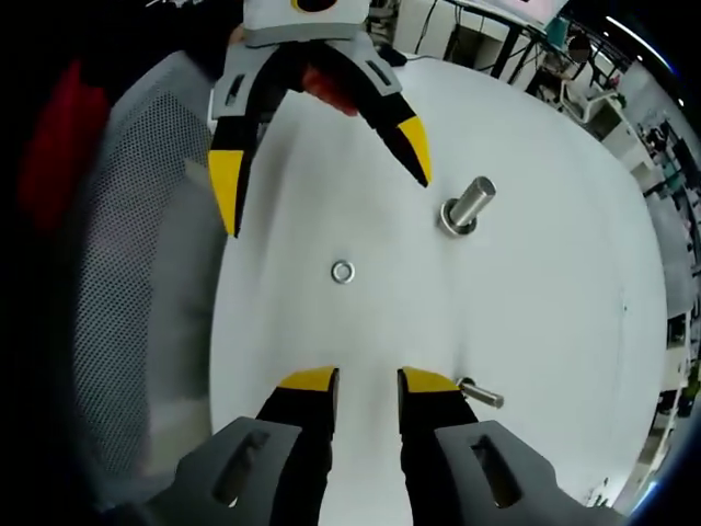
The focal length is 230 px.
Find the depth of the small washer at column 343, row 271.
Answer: 7.4 inches.
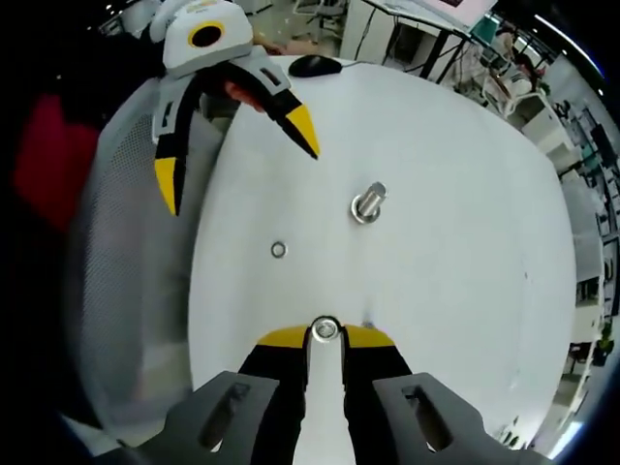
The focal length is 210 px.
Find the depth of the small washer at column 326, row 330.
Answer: 4.9 inches.
